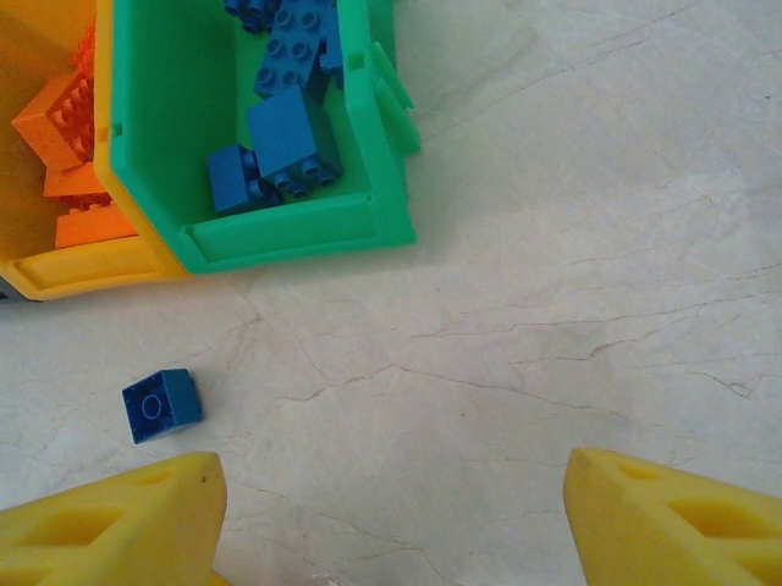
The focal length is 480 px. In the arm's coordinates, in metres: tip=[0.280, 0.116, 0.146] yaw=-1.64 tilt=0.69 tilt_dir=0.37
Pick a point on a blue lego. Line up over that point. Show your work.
Blue lego: pixel (164, 402)
Going straight down, the gripper lands at: (490, 412)
Error right in the image ≈ -0.172 m
Error up in the image ≈ 0.004 m
Image right, in the arm's axes = (cos(yaw), sin(yaw)) = (cos(-1.64), sin(-1.64)) = (-0.069, -0.998)
Image up, in the arm's axes = (-sin(yaw), cos(yaw)) = (0.998, -0.069)
Move = error right * image right + error up * image up = -0.172 * (-0.069, -0.998) + 0.004 * (0.998, -0.069) = (0.016, 0.171) m
Target = tip + move = (0.280, 0.116) + (0.016, 0.171) = (0.296, 0.287) m
Length of the move = sqrt(0.016^2 + 0.171^2) = 0.172 m
Lined up before moving (within 0.02 m)? 0.172 >= 0.02, so no
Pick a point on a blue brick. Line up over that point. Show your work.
Blue brick: pixel (240, 189)
Going straight down, the gripper lands at: (490, 412)
Error right in the image ≈ -0.111 m
Error up in the image ≈ 0.109 m
Image right, in the arm's axes = (cos(yaw), sin(yaw)) = (cos(-1.64), sin(-1.64)) = (-0.069, -0.998)
Image up, in the arm's axes = (-sin(yaw), cos(yaw)) = (0.998, -0.069)
Move = error right * image right + error up * image up = -0.111 * (-0.069, -0.998) + 0.109 * (0.998, -0.069) = (0.116, 0.103) m
Target = tip + move = (0.280, 0.116) + (0.116, 0.103) = (0.396, 0.219) m
Length of the move = sqrt(0.116^2 + 0.103^2) = 0.155 m
Lined up before moving (within 0.02 m)? 0.155 >= 0.02, so no
